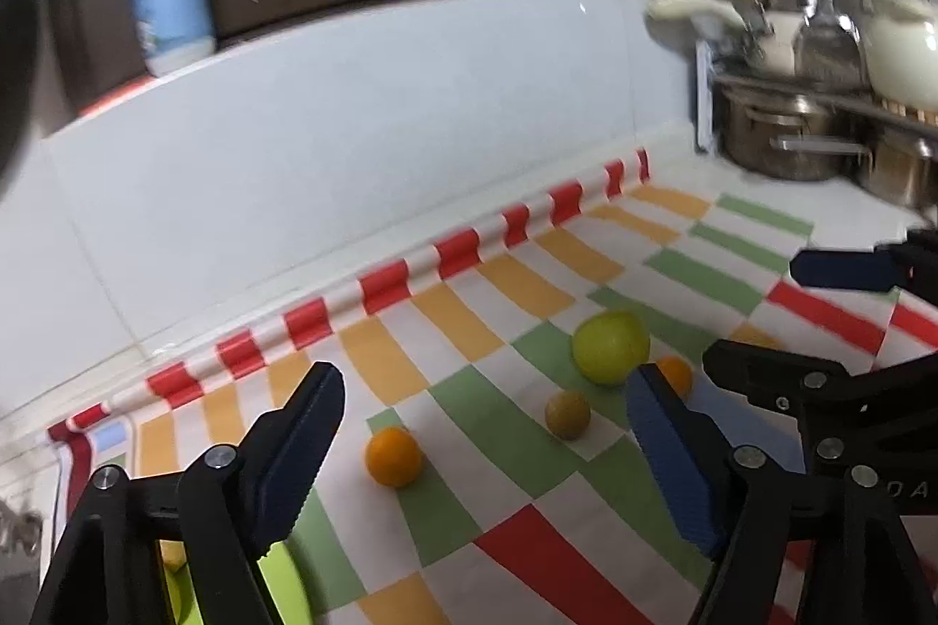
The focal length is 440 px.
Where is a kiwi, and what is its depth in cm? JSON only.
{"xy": [569, 415], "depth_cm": 23.5}
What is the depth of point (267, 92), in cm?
28.9
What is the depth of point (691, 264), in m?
0.366
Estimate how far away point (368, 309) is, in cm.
37.6
